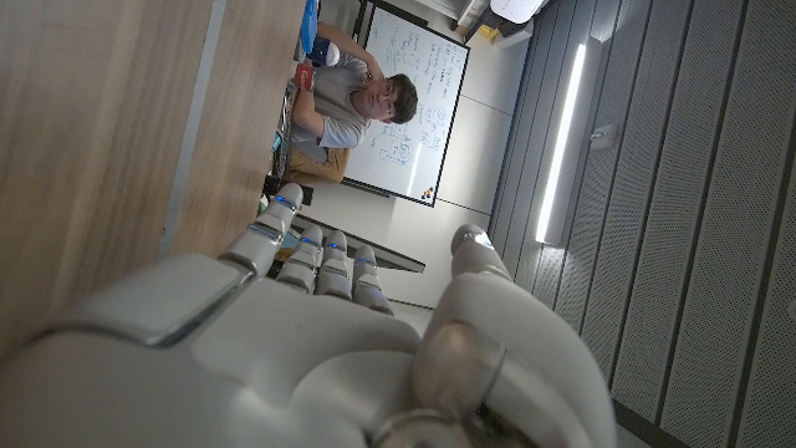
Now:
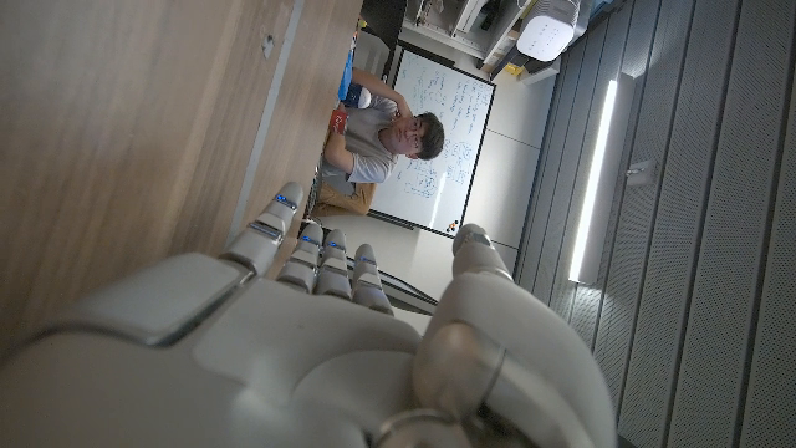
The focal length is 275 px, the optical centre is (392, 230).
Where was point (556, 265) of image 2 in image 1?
[525, 227]
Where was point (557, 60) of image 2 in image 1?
[530, 22]
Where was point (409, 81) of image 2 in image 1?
[382, 41]
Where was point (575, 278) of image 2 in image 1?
[541, 238]
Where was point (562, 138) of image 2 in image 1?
[534, 104]
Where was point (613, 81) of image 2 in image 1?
[582, 45]
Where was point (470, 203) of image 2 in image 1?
[445, 170]
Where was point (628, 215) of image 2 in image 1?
[590, 179]
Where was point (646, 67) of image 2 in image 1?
[613, 32]
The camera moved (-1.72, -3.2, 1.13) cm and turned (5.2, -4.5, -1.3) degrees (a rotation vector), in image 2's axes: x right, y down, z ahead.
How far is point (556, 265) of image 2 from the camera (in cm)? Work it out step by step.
Same point in image 1: (525, 227)
Lens distortion: small
Without the rotation = (525, 227) rotated by (-5.2, 4.5, 1.3) degrees = (553, 256)
Parallax in y = 256 - 265 = -9 px, too small to triangulate
Depth ≈ 192.7 cm
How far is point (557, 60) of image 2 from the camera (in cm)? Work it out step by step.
Same point in image 1: (530, 22)
Lens distortion: small, but non-square pixels can throw off triangulation
Depth ≈ 231.8 cm
